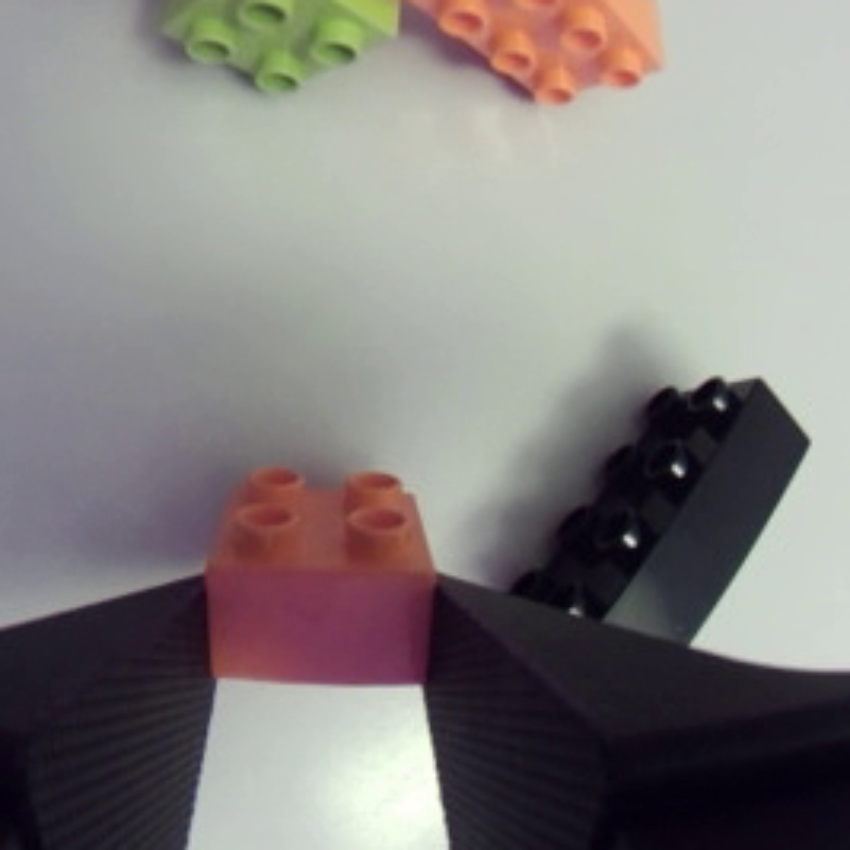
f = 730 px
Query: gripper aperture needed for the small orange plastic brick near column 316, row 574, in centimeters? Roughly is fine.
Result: 3 centimeters
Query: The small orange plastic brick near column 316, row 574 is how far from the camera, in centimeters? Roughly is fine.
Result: 10 centimeters
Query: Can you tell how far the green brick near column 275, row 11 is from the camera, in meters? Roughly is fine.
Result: 0.11 meters
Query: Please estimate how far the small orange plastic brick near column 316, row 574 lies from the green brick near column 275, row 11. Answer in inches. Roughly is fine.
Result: 4 inches
